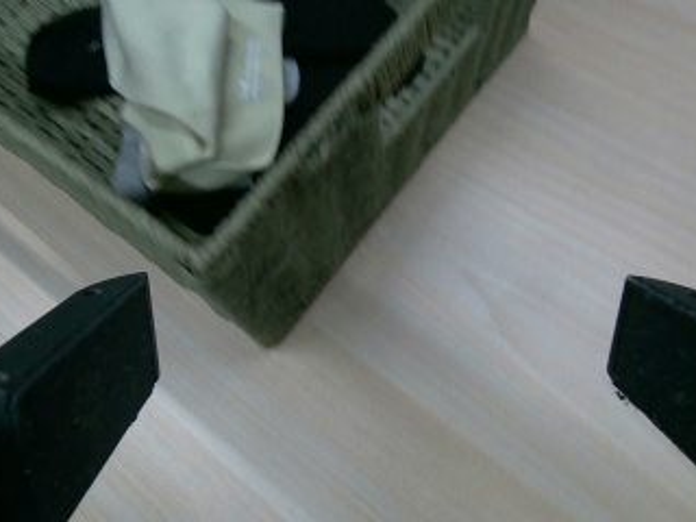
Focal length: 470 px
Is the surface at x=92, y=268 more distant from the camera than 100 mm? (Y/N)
Y
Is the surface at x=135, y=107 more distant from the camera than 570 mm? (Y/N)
N
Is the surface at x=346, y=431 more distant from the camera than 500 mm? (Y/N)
N
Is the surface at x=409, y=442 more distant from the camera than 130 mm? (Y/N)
Y
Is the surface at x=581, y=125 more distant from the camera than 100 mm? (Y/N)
Y
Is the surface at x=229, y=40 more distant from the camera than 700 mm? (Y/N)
N
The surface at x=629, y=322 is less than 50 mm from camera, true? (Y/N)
N
